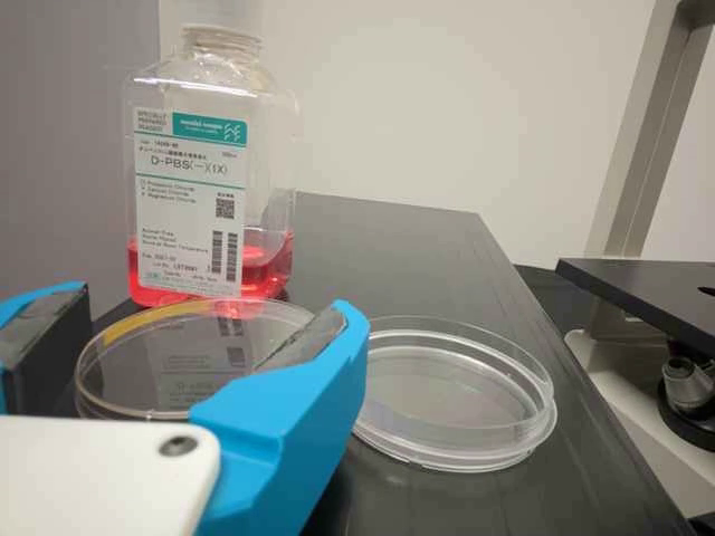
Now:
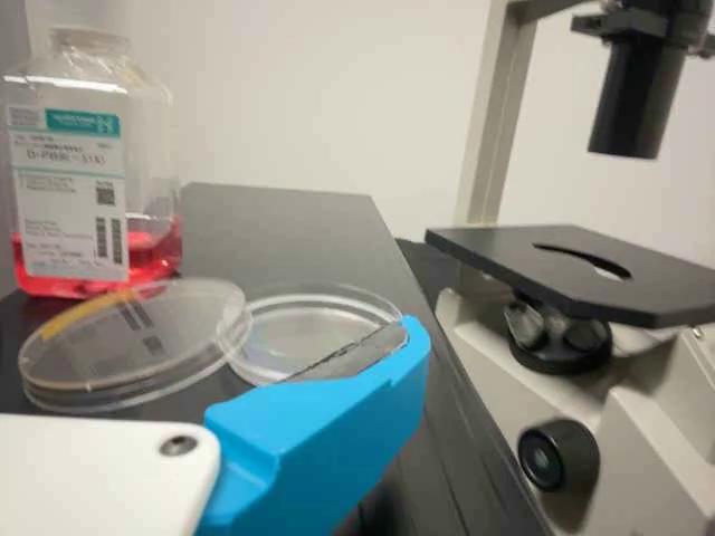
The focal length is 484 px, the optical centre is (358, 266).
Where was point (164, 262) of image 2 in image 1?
[274, 280]
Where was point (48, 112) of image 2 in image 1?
[175, 116]
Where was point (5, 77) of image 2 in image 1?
[135, 79]
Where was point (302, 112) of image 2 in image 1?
[405, 124]
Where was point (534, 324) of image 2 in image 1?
[701, 387]
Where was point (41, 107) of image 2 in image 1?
[169, 111]
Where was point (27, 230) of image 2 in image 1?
[143, 239]
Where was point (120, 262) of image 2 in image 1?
[232, 279]
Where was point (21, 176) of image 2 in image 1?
[143, 183]
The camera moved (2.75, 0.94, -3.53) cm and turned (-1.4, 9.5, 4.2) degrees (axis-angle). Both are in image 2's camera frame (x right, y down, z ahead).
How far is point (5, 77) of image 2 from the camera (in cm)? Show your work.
Match in image 1: (135, 79)
Lens distortion: small
Without the rotation = (135, 79) rotated by (1.4, -9.5, -4.2) degrees = (10, 67)
Parallax in y = 67 - 77 = -10 px
Pixels from centre = 67 - 266 = -199 px
Depth = (focal length * move down - pixels from centre * move ahead) / parallax = (484 * 0.94 - (-199) * (-3.53)) / (-10) = (454.96 - 702.47) / (-10) = -247.51 / (-10) = 24.8 cm
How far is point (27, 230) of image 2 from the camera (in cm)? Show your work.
Match in image 1: (143, 239)
Lens distortion: small
Without the rotation = (143, 239) rotated by (1.4, -9.5, -4.2) degrees = (36, 244)
Parallax in y = 244 - 230 = 14 px
Pixels from centre = 244 - 266 = -22 px
Depth = (focal length * move down - pixels from centre * move ahead) / parallax = (484 * 0.94 - (-22) * (-3.53)) / 14 = (454.96 - 77.66) / 14 = 377.3 / 14 = 26.9 cm
